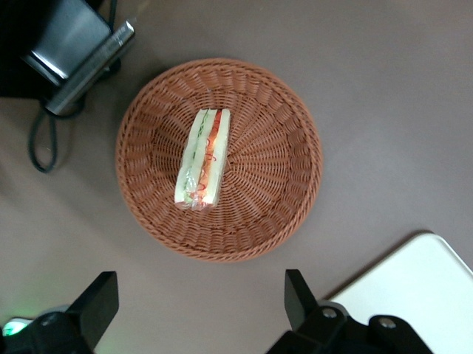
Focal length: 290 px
Measured across, the sandwich comes to 5.5 cm.
Seen from the camera, the basket lies at a depth of 42.6 cm.
The estimated depth of the tray from the camera is 48.9 cm.
